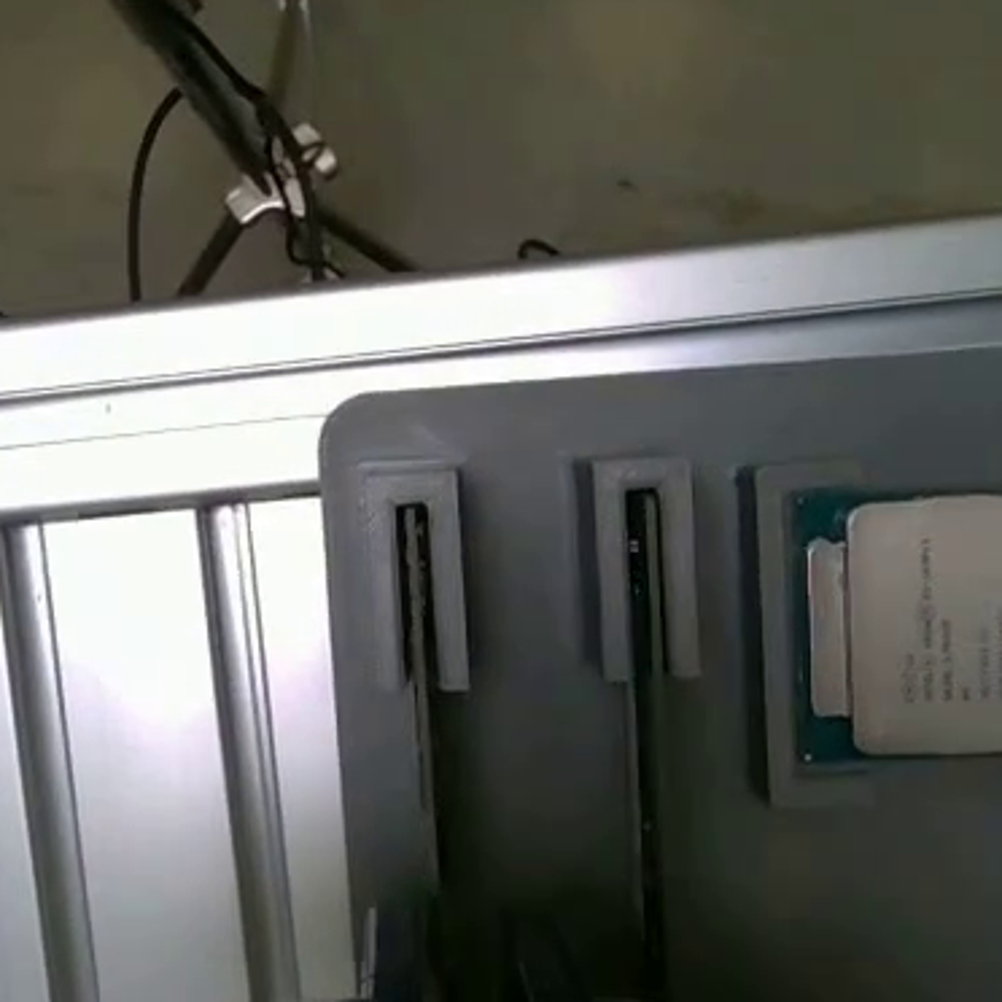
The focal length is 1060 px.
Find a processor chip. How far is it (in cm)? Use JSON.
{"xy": [962, 626], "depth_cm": 17.1}
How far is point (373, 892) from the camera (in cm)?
19.2
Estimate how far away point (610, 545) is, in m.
0.17
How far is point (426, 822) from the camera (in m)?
0.17
